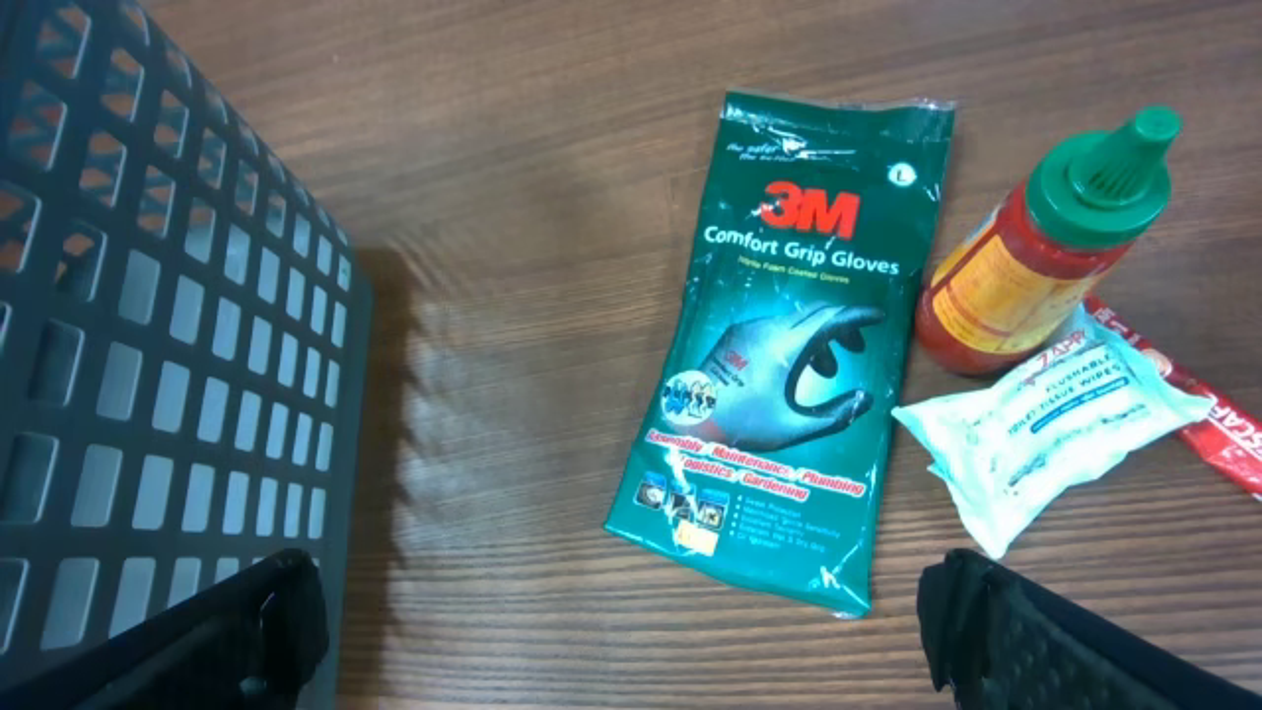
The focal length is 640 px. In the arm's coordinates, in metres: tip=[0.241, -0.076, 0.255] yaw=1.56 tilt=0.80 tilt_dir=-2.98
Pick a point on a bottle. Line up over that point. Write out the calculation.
Bottle: at (1010, 284)
Spot straight below the gripper: (718, 579)
Offset right in the picture ~ 0.128 m
Offset up in the picture ~ 0.114 m
Picture right, in the arm's axes = (cos(yaw), sin(yaw)) = (cos(1.56), sin(1.56)) = (0.011, 1.000)
Picture up, in the arm's axes = (-sin(yaw), cos(yaw)) = (-1.000, 0.011)
Move = offset right * picture right + offset up * picture up = 0.128 * (0.011, 1.000) + 0.114 * (-1.000, 0.011) = (-0.113, 0.129) m
New position = tip + move = (0.241, -0.076) + (-0.113, 0.129) = (0.128, 0.053) m
Length of the move = sqrt((-0.113)**2 + 0.129**2) = 0.171 m
Lined up before the move (within 0.02 m)? 0.171 >= 0.02, so no
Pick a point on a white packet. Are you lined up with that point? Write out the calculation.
White packet: at (1028, 436)
Spot straight below the gripper: (718, 579)
Offset right in the picture ~ 0.151 m
Offset up in the picture ~ 0.065 m
Picture right, in the arm's axes = (cos(yaw), sin(yaw)) = (cos(1.56), sin(1.56)) = (0.011, 1.000)
Picture up, in the arm's axes = (-sin(yaw), cos(yaw)) = (-1.000, 0.011)
Move = offset right * picture right + offset up * picture up = 0.151 * (0.011, 1.000) + 0.065 * (-1.000, 0.011) = (-0.063, 0.152) m
New position = tip + move = (0.241, -0.076) + (-0.063, 0.152) = (0.178, 0.076) m
Length of the move = sqrt((-0.063)**2 + 0.152**2) = 0.165 m
Lined up (within 0.02 m)? 0.165 >= 0.02, so no
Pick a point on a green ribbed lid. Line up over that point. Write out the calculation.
Green ribbed lid: at (1097, 190)
Spot straight below the gripper: (718, 579)
Offset right in the picture ~ 0.138 m
Offset up in the picture ~ 0.123 m
Picture right, in the arm's axes = (cos(yaw), sin(yaw)) = (cos(1.56), sin(1.56)) = (0.011, 1.000)
Picture up, in the arm's axes = (-sin(yaw), cos(yaw)) = (-1.000, 0.011)
Move = offset right * picture right + offset up * picture up = 0.138 * (0.011, 1.000) + 0.123 * (-1.000, 0.011) = (-0.121, 0.139) m
New position = tip + move = (0.241, -0.076) + (-0.121, 0.139) = (0.120, 0.063) m
Length of the move = sqrt((-0.121)**2 + 0.139**2) = 0.184 m
Lined up before the move (within 0.02 m)? 0.184 >= 0.02, so no
